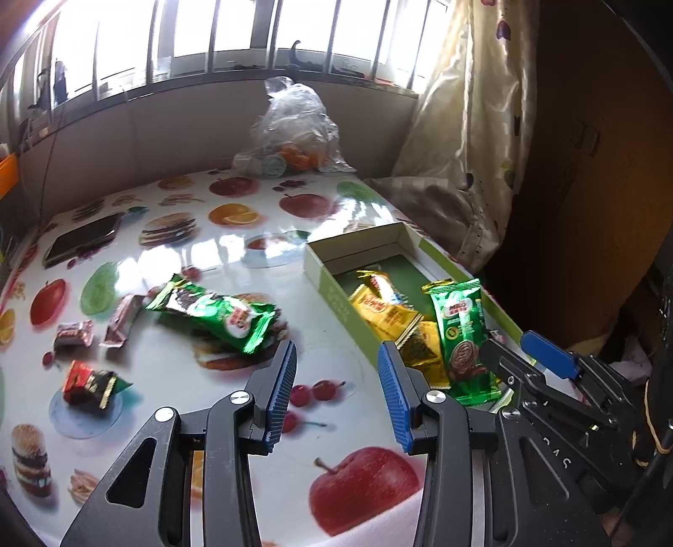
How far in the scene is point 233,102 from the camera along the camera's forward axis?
0.429 metres

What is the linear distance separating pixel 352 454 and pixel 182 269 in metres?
0.258

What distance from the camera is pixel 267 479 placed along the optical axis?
13.7cm

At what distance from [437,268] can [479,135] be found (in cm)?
46.8

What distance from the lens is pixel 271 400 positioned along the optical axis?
7.7 cm

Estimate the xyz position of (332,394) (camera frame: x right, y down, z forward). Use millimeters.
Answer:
(-2, 89, 194)

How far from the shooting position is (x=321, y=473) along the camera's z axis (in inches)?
5.79

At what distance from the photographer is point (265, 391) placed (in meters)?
0.080

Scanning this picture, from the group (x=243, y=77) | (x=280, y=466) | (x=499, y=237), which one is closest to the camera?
(x=280, y=466)

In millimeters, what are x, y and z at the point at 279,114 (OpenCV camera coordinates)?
(-100, -303, 387)

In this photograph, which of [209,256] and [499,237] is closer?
[209,256]

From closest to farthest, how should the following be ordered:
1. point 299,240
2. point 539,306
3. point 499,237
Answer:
point 299,240 → point 499,237 → point 539,306

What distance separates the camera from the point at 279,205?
388 mm

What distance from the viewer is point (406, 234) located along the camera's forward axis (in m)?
0.330

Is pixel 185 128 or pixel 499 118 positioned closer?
pixel 185 128

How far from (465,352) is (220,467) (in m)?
0.213

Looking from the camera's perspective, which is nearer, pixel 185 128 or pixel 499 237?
pixel 185 128

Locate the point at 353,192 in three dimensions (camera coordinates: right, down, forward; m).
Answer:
(0.034, -0.165, 0.451)

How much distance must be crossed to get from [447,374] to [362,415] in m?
0.081

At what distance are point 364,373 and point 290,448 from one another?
0.089m

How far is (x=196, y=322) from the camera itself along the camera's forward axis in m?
0.219

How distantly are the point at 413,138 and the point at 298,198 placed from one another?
453 mm

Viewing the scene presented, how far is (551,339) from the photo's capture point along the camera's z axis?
2.147 feet
